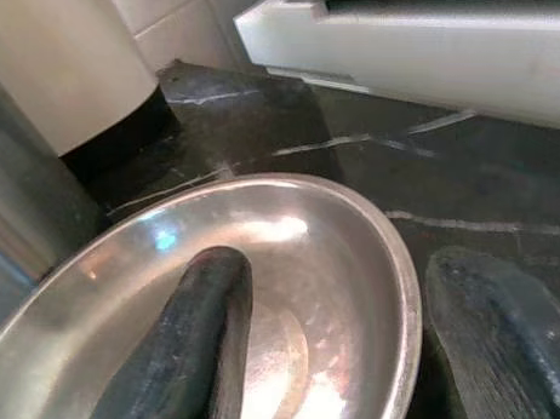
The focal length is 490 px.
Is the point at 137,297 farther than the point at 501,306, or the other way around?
the point at 137,297

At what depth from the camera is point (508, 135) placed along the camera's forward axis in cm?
25.9

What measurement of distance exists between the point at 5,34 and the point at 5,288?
19.3cm

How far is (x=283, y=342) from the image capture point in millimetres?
200

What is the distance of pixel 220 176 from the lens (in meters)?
0.349

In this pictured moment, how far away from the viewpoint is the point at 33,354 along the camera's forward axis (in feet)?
0.767

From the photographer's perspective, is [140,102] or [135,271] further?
[140,102]

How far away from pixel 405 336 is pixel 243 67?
0.498 metres

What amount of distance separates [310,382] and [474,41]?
0.236m

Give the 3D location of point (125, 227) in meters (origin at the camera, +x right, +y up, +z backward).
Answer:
(-0.081, -0.010, -0.255)

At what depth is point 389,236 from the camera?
0.175 metres

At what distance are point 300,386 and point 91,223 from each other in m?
0.218

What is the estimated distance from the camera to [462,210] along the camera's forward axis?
0.756 feet

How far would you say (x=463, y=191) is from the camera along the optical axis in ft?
0.786

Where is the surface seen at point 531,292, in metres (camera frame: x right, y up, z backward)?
(0.038, -0.012, -0.071)

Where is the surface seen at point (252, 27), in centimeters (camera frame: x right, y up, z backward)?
(-2.6, 17.9, -48.7)

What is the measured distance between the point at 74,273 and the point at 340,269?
0.143 m

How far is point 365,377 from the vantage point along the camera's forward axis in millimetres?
163

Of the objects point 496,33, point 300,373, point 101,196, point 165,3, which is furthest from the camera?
point 165,3

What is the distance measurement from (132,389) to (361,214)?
0.140 m

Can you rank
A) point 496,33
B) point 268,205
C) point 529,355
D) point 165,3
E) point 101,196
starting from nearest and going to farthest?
1. point 529,355
2. point 268,205
3. point 496,33
4. point 101,196
5. point 165,3

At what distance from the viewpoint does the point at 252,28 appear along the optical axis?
0.488 meters

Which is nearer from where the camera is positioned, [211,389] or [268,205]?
[211,389]
